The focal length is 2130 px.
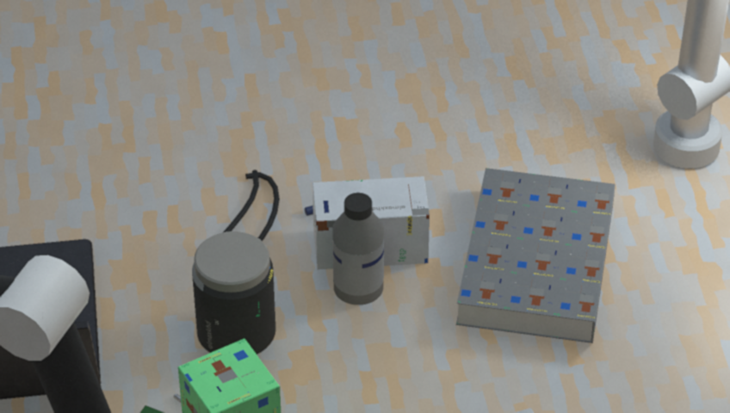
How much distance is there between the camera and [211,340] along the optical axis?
225.8 cm

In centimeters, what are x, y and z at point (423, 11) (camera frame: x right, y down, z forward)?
(7.5, -24.7, 270.5)

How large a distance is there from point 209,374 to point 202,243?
28.1cm

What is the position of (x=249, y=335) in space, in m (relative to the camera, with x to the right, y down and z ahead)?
(-0.122, 0.136, 2.247)

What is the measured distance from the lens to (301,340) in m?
2.296

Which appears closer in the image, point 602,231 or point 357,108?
point 602,231

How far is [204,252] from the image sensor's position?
2225mm

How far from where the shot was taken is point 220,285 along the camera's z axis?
219.6 centimetres

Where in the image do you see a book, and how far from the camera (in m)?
(536, 255), 2.340 m

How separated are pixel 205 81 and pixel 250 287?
472mm

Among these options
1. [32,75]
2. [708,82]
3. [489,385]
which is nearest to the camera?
[489,385]

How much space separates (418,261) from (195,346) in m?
0.271

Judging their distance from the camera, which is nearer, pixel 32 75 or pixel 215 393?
pixel 215 393

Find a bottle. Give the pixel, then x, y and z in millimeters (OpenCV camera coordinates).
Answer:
[358,252], at (-7, 49, 2278)

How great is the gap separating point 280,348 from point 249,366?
30.2 cm

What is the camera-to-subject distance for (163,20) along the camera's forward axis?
106.02 inches

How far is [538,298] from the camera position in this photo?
2294mm

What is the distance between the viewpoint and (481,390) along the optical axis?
2.245 m

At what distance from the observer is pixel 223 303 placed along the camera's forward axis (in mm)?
2209
